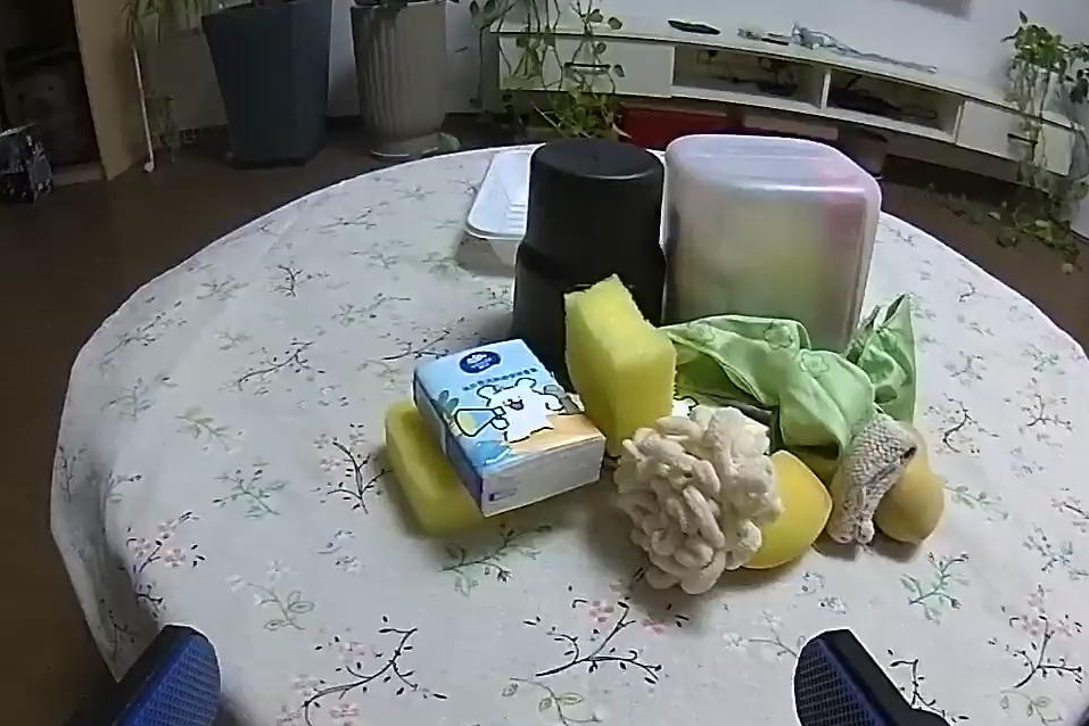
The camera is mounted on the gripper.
From the camera, how far is the upright yellow sponge at pixel (620,359)?
A: 7.0 centimetres
B: 13.5 centimetres
C: 26.2 centimetres
C: 26.2 centimetres
What distance separates the black canister from the camera?
A: 16.0 centimetres
B: 69.1 centimetres
C: 7.7 centimetres
D: 33.2 centimetres
D: 33.2 centimetres
Would you say the white tray or the green cloth is farther from the camera?
A: the green cloth
B: the white tray
B: the white tray
Which is nearer to us in this shot, the translucent lidded box or the blue tissue pack?
A: the blue tissue pack
B: the translucent lidded box
A: the blue tissue pack
What is the distance between the camera and the flat yellow sponge at pixel (425,478)?
A: 74.6 centimetres
B: 46.3 centimetres
C: 28.7 centimetres
C: 28.7 centimetres
How far from the camera would you say the cream knotted scrubber is?
A: 24.0 centimetres
B: 14.5 centimetres
C: 65.6 centimetres
D: 39.7 centimetres
A: 24.0 centimetres
